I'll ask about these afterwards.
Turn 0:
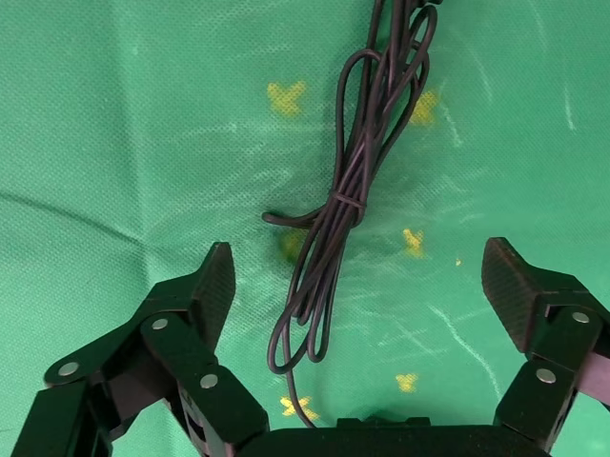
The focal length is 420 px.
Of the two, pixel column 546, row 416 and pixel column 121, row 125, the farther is pixel column 121, row 125.
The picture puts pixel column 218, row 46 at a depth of 14.9 centimetres.
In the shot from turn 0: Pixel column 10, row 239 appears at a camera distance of 15.8 centimetres.
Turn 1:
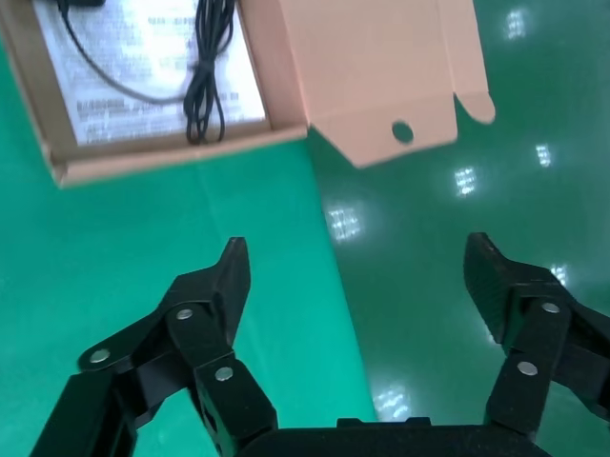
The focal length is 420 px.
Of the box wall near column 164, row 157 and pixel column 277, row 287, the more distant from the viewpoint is pixel column 277, row 287.
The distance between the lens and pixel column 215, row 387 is 8.4 centimetres.
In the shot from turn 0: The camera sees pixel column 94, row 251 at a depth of 16.5 centimetres.
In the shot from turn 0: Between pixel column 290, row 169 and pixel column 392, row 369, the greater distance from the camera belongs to pixel column 392, row 369.
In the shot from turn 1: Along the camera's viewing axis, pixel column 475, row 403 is 51.3 centimetres out.
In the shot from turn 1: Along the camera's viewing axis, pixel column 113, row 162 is 26.3 centimetres out.
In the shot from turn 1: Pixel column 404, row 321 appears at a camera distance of 45.1 centimetres.
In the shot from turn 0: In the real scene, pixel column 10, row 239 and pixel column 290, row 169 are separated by 10.6 centimetres, point to point.
